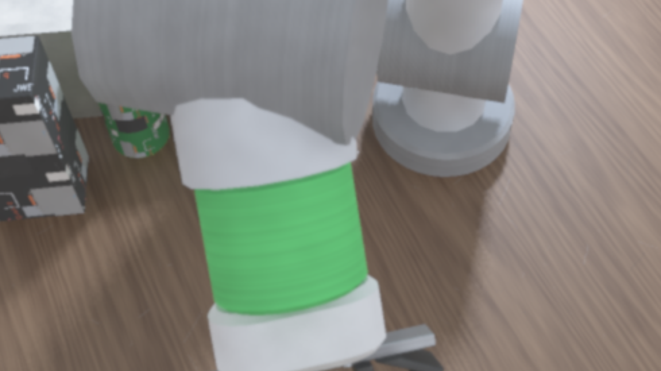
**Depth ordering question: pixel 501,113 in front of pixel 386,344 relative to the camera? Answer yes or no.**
No

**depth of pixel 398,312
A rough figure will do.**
Estimated at 783 mm.

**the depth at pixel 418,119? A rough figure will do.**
Depth: 841 mm.

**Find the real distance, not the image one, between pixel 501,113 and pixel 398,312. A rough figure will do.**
approx 209 mm

